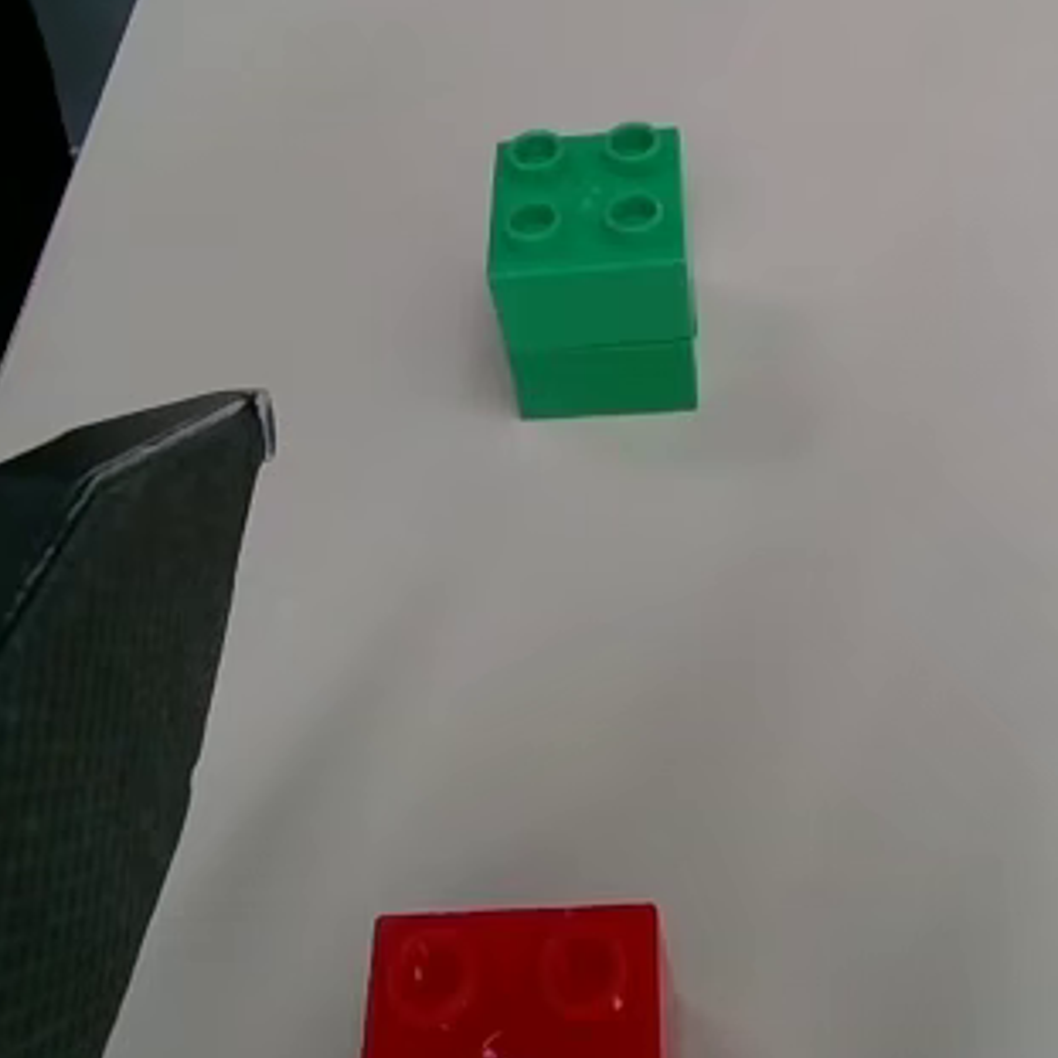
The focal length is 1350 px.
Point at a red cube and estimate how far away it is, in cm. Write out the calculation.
Position in the image: (511, 1022)
Endpoints: (365, 1030), (661, 1030)
Span in the image = 661 − 365 = 296 px
True span ≈ 2.9 cm
Distance from the camera = focal length × true span ÷ span in the image = 1350 × 2.9 ÷ 296 = 13.2 cm
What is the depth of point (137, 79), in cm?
29.4
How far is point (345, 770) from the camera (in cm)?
18.3
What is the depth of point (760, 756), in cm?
17.9
